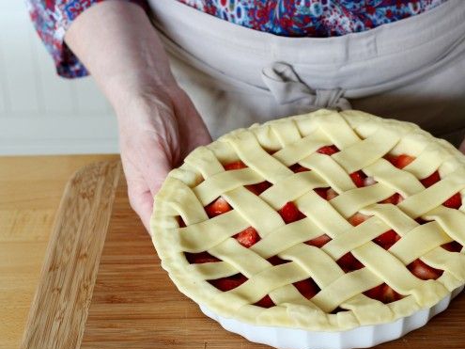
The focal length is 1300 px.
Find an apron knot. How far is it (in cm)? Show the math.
Location: (300, 89)
Endpoints: (262, 74), (349, 108)
Span in pixels = √((349 - 262)² + (108 - 74)²) = 93 px
Physical span ≈ 8.6 cm
Depth = focal length × physical span / span in pixels = 1300 × 8.6 / 93 = 120.2 cm
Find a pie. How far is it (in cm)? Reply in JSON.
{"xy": [323, 223], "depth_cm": 103.1}
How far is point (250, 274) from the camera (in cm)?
99.0
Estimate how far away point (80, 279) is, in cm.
107.9
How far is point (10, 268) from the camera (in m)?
1.136
